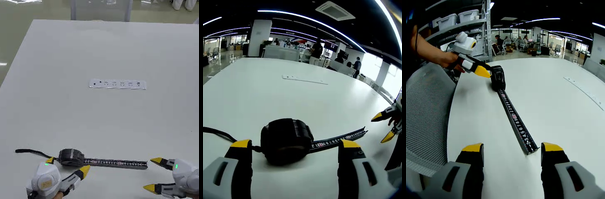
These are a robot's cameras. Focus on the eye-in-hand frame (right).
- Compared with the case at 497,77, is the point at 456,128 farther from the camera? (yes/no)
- No
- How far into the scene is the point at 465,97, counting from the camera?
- 32.4 centimetres
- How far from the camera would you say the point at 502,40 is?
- 400.7 centimetres
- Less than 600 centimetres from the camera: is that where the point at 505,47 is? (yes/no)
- Yes
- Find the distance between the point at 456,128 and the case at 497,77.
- 21.5 centimetres
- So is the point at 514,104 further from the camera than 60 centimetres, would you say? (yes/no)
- No
